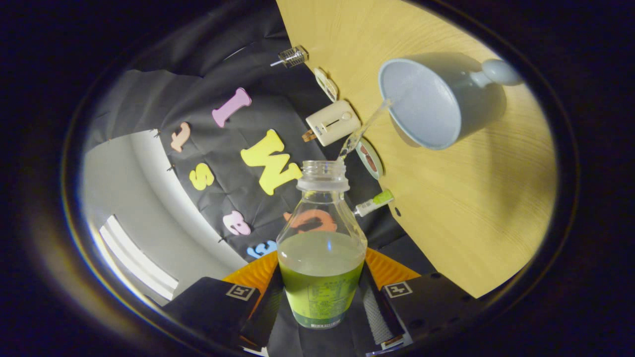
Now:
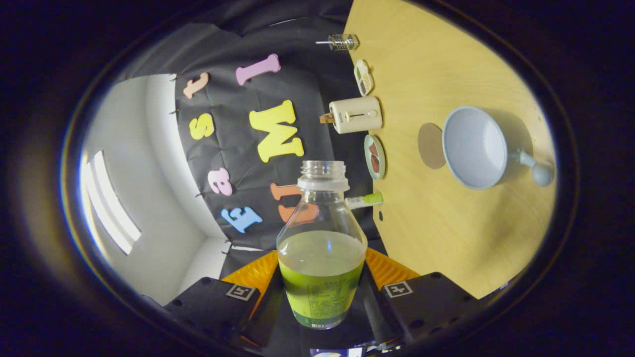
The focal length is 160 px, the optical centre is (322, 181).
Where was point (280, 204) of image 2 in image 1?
hidden
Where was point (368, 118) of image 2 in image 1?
[345, 122]
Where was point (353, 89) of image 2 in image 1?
[325, 100]
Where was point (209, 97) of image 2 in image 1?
[197, 146]
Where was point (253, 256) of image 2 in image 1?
hidden
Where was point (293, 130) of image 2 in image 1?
[286, 156]
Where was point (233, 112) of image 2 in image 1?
[225, 155]
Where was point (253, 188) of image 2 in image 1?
[268, 222]
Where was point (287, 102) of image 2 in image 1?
[271, 131]
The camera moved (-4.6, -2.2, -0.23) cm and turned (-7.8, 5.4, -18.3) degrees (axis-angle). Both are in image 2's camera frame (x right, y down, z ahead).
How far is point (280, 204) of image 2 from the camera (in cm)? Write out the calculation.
In image 1: hidden, so can't triangulate
Depth ≈ 102.2 cm
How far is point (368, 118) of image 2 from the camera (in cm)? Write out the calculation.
In image 1: (345, 122)
Lens distortion: too large to triangulate
Depth ≈ 45.8 cm
